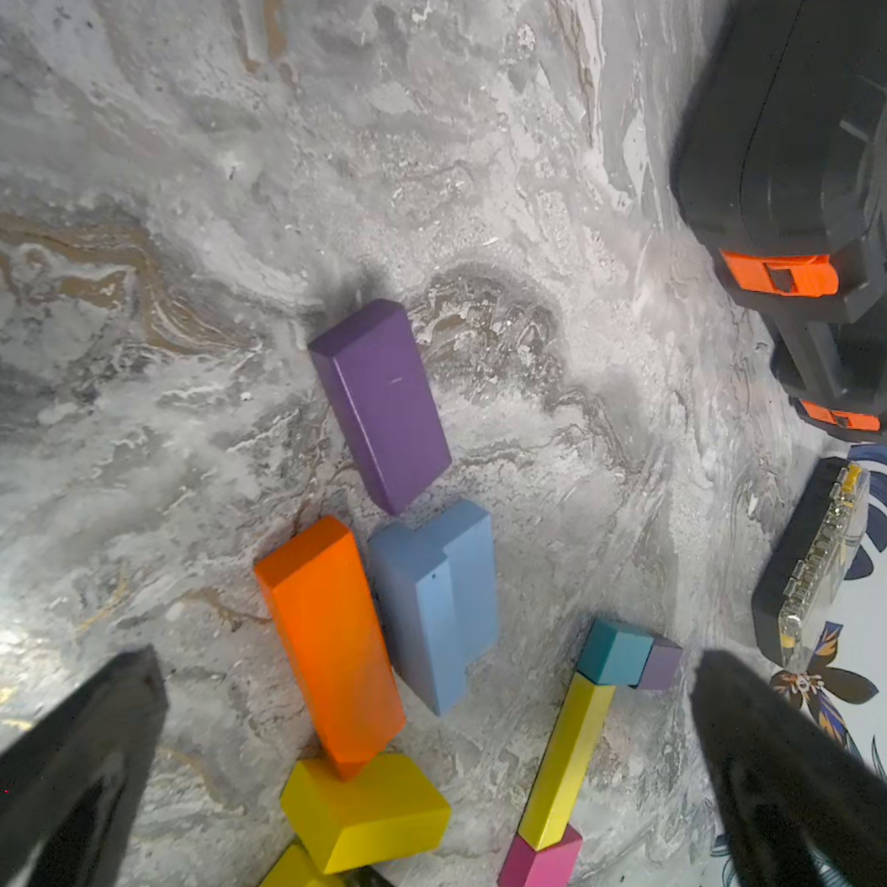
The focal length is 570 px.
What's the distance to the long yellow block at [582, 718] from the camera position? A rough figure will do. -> 12 in.
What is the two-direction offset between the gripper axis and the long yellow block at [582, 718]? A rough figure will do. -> 3 in right and 9 in down.
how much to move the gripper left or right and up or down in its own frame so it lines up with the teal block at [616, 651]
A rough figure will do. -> 4 in right and 8 in down.
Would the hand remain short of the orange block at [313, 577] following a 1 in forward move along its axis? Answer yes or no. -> Yes.
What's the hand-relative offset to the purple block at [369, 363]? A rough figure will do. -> 1 in left, 1 in up and 3 in forward.
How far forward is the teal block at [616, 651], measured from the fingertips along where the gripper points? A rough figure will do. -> 6 in.
